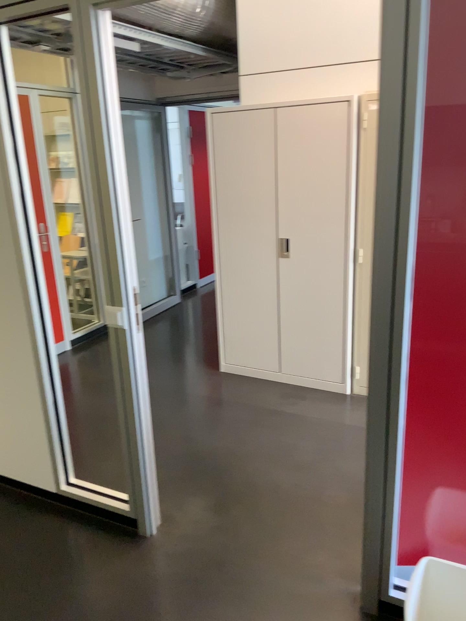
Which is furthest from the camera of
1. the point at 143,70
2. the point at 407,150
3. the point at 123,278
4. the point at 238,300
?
the point at 143,70

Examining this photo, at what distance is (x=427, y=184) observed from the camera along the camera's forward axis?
156 centimetres

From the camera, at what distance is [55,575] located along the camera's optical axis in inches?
82.0

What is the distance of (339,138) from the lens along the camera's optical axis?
10.1 feet

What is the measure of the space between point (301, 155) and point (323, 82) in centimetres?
68

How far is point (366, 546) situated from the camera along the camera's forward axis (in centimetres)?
178

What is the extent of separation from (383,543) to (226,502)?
35.0 inches

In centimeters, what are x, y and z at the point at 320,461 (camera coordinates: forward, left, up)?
(274, -47, -84)

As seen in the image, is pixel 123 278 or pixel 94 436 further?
pixel 94 436

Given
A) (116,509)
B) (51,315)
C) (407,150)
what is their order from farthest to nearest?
(51,315), (116,509), (407,150)

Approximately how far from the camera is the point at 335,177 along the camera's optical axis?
3.15m

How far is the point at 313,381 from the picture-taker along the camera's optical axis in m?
3.61

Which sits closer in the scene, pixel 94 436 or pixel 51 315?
pixel 94 436

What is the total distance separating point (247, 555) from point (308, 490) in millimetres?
505

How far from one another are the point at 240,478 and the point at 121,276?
1295 mm

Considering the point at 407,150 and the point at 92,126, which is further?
the point at 92,126

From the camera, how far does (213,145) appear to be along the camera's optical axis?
3.50 metres

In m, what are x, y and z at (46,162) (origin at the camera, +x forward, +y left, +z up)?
(4.16, 1.50, 1.14)

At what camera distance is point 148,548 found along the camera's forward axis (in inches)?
86.6

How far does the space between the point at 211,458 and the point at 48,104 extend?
10.2 feet

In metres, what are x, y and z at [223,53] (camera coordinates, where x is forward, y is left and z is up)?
(4.09, 0.07, 1.99)

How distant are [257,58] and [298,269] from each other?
61.4 inches

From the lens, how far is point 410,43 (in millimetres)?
1324
